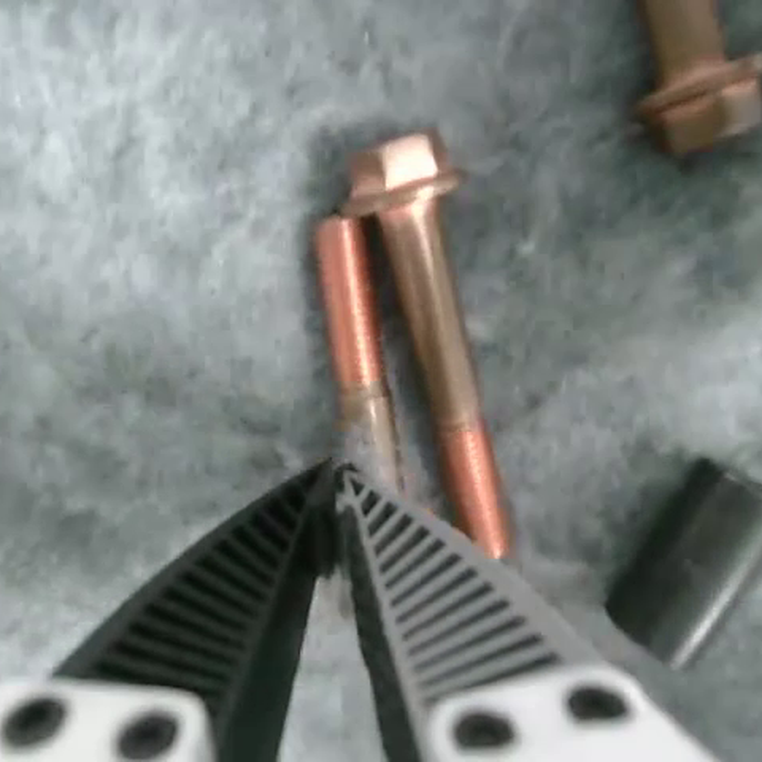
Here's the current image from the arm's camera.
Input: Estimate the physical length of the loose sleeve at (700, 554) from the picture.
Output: Roughly 3.4 centimetres.
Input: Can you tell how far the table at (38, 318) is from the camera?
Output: Roughly 12.2 centimetres.
